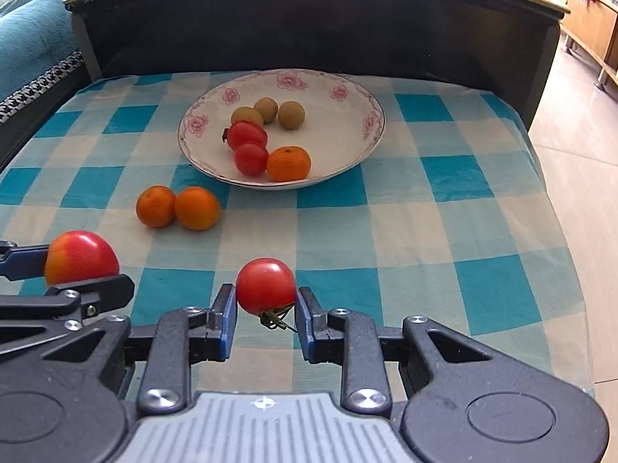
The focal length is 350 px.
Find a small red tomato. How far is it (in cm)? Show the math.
Pixel: (266, 286)
Endpoints: (265, 257), (265, 326)
Apparent span = 326 − 257 = 69 px
Real span ≈ 2.8 cm
Distance from the camera = focal length × real span / apparent span = 350 × 2.8 / 69 = 14.2 cm
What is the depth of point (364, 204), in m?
0.264
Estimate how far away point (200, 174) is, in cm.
30.9
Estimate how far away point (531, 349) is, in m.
0.161
